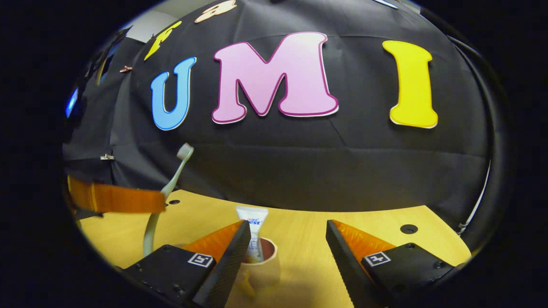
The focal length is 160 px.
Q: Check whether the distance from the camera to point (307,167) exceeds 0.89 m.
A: No.
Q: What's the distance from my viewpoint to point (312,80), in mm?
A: Maybe 337 mm.
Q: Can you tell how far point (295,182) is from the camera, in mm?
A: The camera is 449 mm from point (295,182).
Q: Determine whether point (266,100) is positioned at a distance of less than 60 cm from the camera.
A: Yes.
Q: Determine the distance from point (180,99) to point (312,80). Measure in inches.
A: About 18.2 in, straight-line.
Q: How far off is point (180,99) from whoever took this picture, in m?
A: Maybe 0.466 m.
